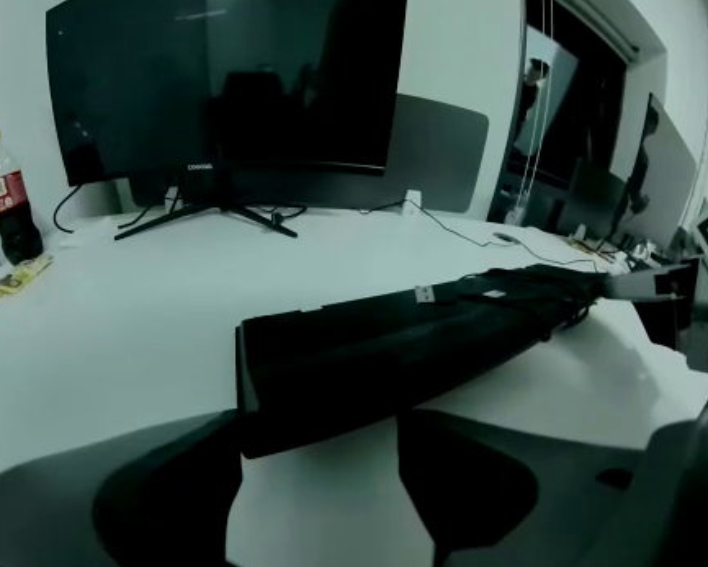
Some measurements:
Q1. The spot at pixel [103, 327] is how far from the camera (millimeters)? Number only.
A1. 165

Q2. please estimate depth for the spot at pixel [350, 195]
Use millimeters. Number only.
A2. 535

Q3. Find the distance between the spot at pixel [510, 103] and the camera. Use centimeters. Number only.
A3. 65.0

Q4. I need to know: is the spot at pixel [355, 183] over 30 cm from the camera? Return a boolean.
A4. True

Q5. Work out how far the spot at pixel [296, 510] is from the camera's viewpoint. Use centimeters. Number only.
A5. 10.1

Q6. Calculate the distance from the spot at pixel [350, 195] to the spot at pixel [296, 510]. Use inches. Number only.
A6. 21.2

